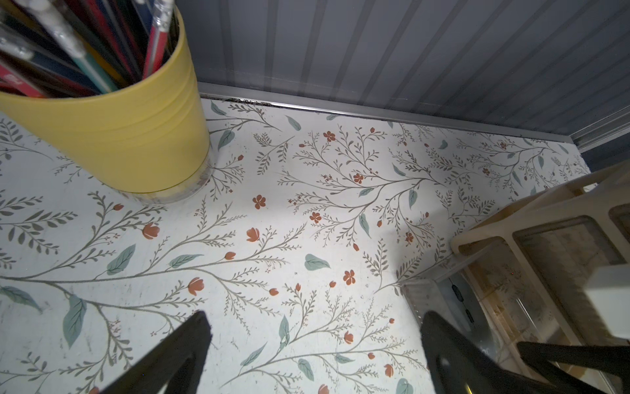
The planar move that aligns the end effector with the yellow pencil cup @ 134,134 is 115 mm left and 57 mm up.
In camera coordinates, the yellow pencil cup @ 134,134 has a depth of 141 mm.
